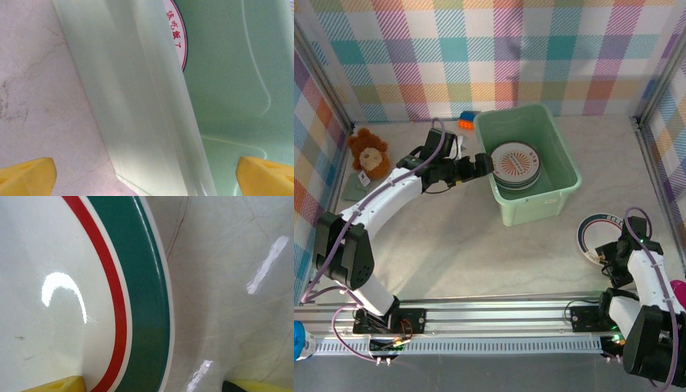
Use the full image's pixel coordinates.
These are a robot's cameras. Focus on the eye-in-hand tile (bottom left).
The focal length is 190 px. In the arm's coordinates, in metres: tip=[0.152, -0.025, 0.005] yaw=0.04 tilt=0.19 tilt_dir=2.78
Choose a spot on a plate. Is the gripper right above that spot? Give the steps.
Plate: pixel (141, 317)
Where the gripper would land: (155, 384)
Error right in the image ~ -0.003 m
Error up in the image ~ 0.040 m
Image right, in the arm's axes = (cos(yaw), sin(yaw)) = (cos(0.04), sin(0.04)) = (0.999, 0.040)
Image up, in the arm's axes = (-sin(yaw), cos(yaw)) = (-0.040, 0.999)
Move = error right * image right + error up * image up = -0.003 * (0.999, 0.040) + 0.040 * (-0.040, 0.999) = (-0.005, 0.040) m
Goal = tip + move = (0.152, -0.025) + (-0.005, 0.040) = (0.147, 0.015) m
Distance to move = sqrt((-0.005)**2 + 0.040**2) = 0.040 m
Lined up (within 0.02 m)? 0.040 >= 0.02, so no
